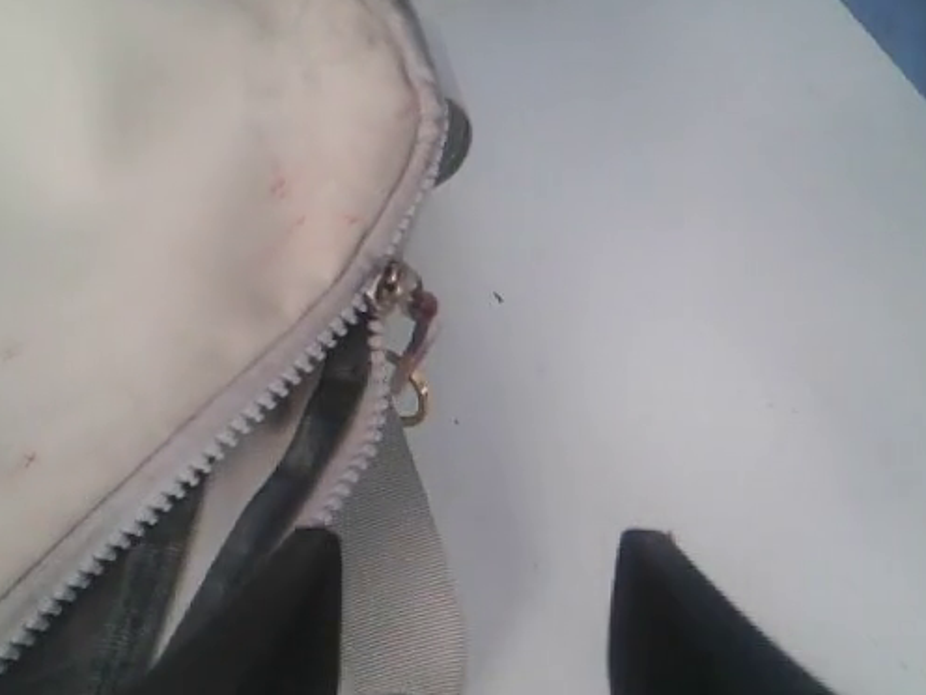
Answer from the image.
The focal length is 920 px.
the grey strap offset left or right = left: 1.6cm
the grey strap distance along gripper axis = 10.1cm
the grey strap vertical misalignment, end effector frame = down: 10.4cm
